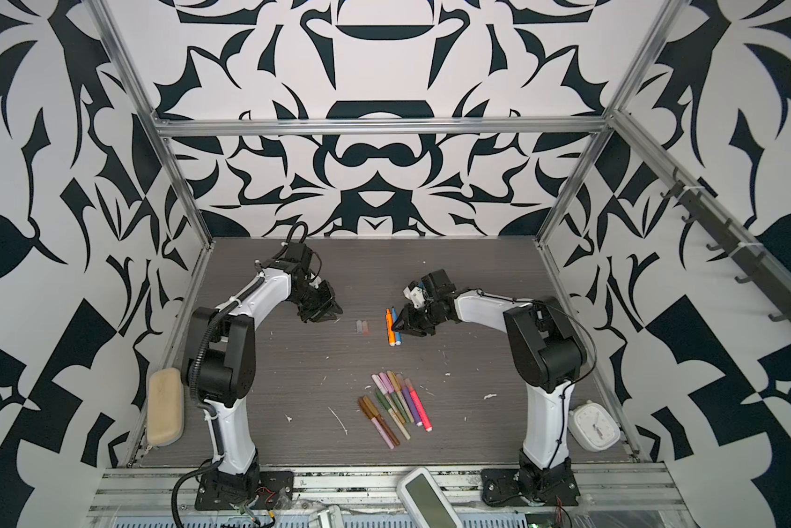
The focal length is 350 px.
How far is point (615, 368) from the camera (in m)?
0.94
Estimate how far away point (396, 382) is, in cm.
90.3
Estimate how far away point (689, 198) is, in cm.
69.3
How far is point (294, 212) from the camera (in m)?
1.19
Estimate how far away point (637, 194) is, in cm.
85.8
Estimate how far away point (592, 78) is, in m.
0.89
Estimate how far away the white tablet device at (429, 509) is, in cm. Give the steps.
Physical size ≈ 8.0 cm
Edges: (412, 521), (446, 497)
Apparent size = sqrt((446 - 412)^2 + (521 - 497)^2) = 42 px
Distance = focal length * physical size / apparent size = 350 * 8.0 / 42 = 66.7 cm
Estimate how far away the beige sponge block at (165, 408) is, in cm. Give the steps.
Physical size ≈ 18.2 cm
Edges: (165, 368), (165, 447)
Apparent size = 447 - 368 = 79 px
Distance = focal length * physical size / apparent size = 350 * 18.2 / 79 = 80.6 cm
